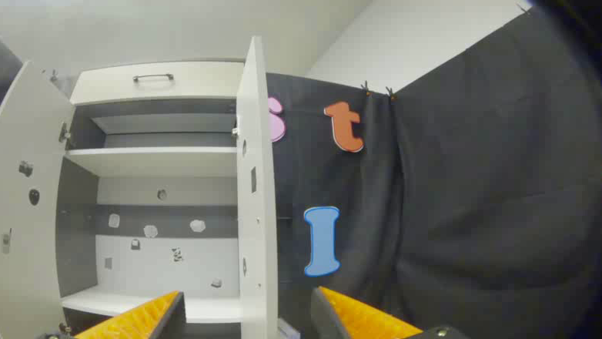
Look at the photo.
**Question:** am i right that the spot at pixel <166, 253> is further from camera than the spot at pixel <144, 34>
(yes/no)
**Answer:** no

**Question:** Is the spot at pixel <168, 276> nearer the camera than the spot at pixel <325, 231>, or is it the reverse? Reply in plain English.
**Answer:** For the spot at pixel <168, 276> versus the spot at pixel <325, 231>, closer to the camera is the spot at pixel <168, 276>.

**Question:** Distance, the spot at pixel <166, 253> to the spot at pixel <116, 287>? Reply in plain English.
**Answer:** The segment joining the spot at pixel <166, 253> and the spot at pixel <116, 287> has a length of 0.245 m.

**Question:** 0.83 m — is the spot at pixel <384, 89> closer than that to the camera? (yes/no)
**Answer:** no

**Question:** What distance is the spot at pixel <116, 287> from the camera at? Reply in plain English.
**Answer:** Relative to the camera, the spot at pixel <116, 287> sits at a depth of 0.561 m.

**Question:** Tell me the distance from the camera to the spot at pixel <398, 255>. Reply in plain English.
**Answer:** Measured from the camera, the spot at pixel <398, 255> is 1.073 m away.

